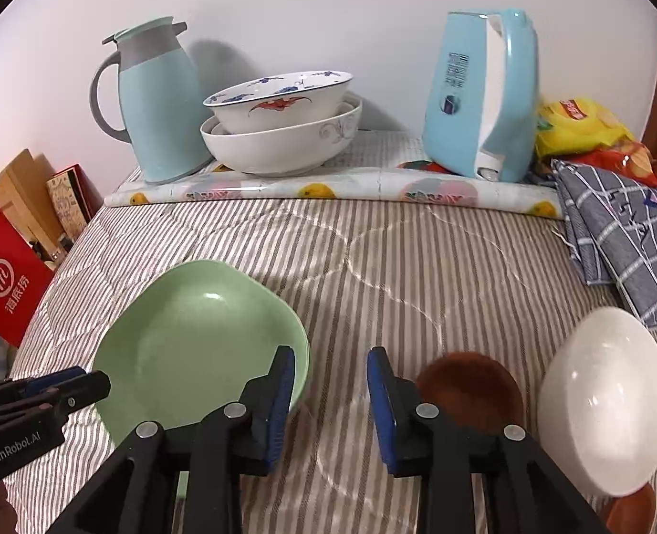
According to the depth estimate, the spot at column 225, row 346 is 0.188m from the camera.
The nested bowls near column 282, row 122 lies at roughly 0.263m from the camera.
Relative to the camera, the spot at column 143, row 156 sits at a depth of 0.335m.
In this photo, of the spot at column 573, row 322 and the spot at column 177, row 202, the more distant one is the spot at column 177, row 202.
